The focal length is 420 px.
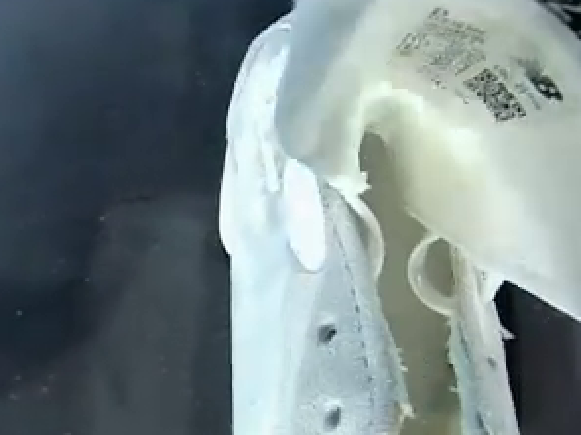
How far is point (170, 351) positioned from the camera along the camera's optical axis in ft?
0.54

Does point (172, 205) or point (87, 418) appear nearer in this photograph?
point (87, 418)

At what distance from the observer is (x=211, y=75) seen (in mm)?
216

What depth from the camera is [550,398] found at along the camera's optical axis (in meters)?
0.17

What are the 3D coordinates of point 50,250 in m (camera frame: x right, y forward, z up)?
(-0.114, 0.177, -0.012)

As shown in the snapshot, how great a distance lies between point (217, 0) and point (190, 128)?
0.338ft

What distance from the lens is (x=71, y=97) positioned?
0.689 ft

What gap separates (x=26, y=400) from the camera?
0.494 ft

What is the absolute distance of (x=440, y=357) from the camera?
166 millimetres

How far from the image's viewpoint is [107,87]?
212 millimetres

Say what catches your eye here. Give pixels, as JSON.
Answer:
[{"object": "tongue", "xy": [558, 63]}]

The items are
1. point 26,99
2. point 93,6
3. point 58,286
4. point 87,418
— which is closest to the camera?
point 87,418

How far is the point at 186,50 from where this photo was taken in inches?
8.76

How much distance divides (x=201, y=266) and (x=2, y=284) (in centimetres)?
10.3

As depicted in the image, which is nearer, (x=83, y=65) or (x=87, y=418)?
(x=87, y=418)

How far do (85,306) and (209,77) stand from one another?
0.13 meters

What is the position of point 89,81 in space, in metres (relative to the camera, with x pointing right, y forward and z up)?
(-0.109, 0.214, 0.085)

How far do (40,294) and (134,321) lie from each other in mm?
52
